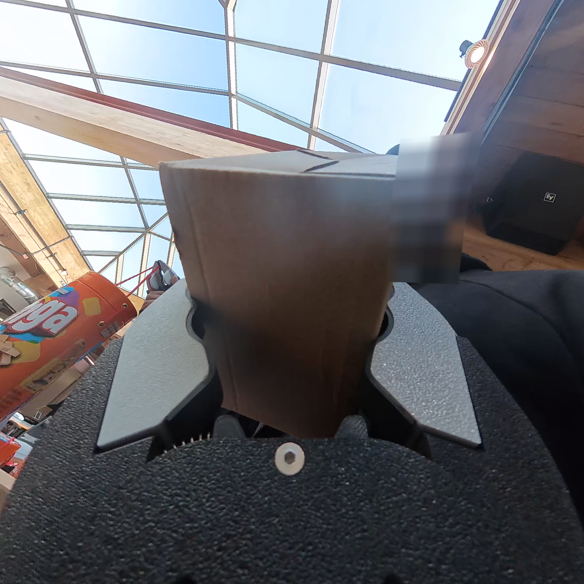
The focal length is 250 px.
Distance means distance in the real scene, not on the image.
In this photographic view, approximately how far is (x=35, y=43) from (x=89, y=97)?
2315 millimetres

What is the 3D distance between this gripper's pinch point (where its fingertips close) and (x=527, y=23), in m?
1.96

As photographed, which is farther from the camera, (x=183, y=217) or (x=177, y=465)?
(x=183, y=217)

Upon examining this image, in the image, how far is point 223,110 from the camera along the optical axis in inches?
195.13

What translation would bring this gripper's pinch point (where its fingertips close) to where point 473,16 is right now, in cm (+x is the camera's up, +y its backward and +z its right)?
(217.4, -179.9, 143.7)

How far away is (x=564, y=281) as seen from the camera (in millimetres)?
235

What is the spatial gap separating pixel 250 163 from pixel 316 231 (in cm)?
3.7

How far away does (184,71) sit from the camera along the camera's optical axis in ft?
14.86

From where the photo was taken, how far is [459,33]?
2040mm

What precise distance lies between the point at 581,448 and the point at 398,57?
3.46 m

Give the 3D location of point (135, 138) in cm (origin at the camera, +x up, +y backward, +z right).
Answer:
(135.1, -215.8, -137.5)

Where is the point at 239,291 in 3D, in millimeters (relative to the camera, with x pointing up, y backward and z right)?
(0, -99, -21)

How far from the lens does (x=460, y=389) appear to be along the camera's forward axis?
6.7 centimetres

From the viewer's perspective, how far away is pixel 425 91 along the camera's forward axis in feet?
7.72

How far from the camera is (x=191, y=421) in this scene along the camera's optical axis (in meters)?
0.07

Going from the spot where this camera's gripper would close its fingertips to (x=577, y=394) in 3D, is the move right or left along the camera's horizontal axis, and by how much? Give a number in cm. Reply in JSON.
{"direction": "right", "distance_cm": 22.8}

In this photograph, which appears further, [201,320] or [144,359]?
[201,320]

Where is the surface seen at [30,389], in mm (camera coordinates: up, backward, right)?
(-143, -358, -382)

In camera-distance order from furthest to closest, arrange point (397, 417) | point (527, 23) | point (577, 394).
point (527, 23) → point (577, 394) → point (397, 417)

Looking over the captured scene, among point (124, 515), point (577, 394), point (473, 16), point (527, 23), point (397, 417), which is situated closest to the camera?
point (124, 515)

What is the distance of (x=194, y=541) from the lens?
0.04 m

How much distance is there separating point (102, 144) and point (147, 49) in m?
3.46

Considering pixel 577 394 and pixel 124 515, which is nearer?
pixel 124 515

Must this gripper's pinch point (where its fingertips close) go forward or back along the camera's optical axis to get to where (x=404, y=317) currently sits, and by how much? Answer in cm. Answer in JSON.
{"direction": "back", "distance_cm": 5.1}

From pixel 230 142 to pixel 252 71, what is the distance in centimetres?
296.1

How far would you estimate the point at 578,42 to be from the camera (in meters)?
1.30

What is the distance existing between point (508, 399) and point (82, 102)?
13.622 ft
